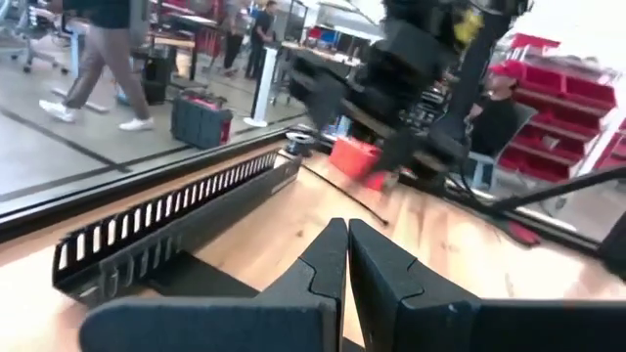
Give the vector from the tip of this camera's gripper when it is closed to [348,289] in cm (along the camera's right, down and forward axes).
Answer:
(2.7, 10.4, 24.1)

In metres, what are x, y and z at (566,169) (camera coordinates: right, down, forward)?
(2.562, -0.091, 3.192)

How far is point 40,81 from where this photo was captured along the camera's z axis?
3.417 meters

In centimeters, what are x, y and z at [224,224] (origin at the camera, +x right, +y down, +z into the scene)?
(-11.7, 5.9, 40.8)

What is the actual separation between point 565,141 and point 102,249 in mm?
3914

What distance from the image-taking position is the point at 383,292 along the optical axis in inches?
2.57

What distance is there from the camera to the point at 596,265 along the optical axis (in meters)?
0.587

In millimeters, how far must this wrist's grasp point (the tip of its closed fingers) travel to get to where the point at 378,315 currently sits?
41

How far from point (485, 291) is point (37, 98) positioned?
399.2cm

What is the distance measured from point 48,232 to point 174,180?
0.576 ft

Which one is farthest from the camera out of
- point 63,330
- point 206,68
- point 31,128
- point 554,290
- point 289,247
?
point 206,68

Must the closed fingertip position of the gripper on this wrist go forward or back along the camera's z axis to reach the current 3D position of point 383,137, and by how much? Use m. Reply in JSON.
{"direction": "forward", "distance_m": 0.199}

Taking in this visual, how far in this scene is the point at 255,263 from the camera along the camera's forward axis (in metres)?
0.358

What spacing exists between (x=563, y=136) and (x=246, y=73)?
152.96 inches

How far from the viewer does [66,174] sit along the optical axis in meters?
2.028

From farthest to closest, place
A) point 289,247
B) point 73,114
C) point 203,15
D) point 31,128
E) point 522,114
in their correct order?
point 203,15 → point 73,114 → point 31,128 → point 522,114 → point 289,247

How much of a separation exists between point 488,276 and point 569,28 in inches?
152.68

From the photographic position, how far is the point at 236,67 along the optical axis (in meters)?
4.535

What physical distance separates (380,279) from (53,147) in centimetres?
294.9

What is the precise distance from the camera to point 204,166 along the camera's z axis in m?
0.535

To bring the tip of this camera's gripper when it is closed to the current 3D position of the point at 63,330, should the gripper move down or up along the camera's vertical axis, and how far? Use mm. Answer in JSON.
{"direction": "down", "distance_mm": 95}

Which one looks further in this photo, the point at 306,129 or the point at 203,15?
the point at 203,15

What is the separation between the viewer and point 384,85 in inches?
11.52

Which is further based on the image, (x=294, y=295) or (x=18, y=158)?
(x=18, y=158)

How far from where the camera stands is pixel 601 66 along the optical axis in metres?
3.105

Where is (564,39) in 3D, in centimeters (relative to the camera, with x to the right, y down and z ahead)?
(252.0, -140.3, 316.4)

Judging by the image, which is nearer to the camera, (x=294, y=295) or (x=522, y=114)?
(x=294, y=295)
